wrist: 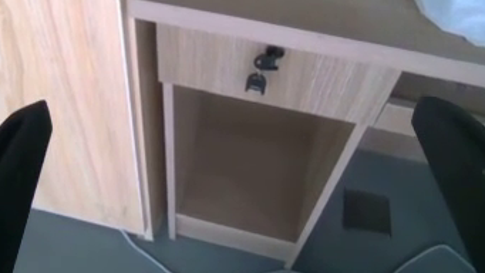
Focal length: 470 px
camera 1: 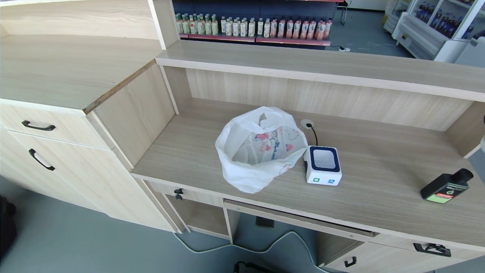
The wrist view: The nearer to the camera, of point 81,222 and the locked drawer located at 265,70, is the locked drawer located at 265,70.
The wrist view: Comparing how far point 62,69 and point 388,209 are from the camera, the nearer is point 62,69.
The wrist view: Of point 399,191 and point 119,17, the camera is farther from point 399,191.
